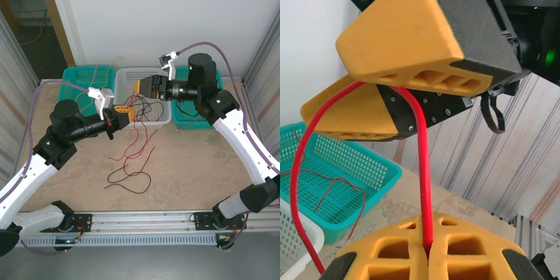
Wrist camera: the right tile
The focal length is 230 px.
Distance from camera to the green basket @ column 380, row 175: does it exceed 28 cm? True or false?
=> True.
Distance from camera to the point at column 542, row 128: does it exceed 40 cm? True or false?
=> True.
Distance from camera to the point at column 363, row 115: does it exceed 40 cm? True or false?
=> False.
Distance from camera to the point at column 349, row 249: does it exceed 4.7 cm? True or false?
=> True.
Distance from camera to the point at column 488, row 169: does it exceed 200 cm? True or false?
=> False.
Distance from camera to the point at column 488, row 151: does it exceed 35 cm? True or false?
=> True.
